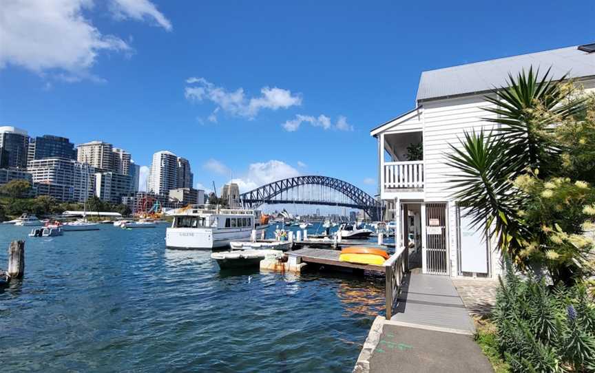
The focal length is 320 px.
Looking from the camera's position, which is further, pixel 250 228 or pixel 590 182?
pixel 250 228

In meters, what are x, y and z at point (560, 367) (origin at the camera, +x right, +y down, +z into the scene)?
(3.23, 2.22, 3.89)

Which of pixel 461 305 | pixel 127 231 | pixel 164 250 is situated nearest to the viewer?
pixel 461 305

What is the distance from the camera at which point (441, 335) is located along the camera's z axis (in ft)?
18.8

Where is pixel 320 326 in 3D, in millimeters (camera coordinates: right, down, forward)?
(643, 3907, 8844)

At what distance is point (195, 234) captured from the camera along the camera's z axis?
29.7 m

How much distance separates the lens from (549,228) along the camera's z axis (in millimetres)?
4980

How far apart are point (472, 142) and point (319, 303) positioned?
772 centimetres

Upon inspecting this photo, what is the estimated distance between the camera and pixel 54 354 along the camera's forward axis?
24.2 ft

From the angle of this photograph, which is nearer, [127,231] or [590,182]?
[590,182]

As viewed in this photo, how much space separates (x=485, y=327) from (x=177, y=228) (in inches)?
1152

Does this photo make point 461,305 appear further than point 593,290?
Yes

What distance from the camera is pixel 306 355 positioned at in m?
7.02

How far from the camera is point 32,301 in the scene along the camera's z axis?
12430 mm

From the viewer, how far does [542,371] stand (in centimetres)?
379

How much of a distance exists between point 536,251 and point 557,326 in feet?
6.54

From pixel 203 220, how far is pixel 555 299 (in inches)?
1158

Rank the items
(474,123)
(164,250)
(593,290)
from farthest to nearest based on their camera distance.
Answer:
(164,250) > (474,123) > (593,290)

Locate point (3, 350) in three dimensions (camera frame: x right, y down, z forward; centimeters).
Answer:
(-705, 394, 760)

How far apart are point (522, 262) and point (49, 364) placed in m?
10.00

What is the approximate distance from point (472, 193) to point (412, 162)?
5.66 m

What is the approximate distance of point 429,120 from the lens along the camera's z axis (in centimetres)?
1164

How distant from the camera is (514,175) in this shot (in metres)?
6.31
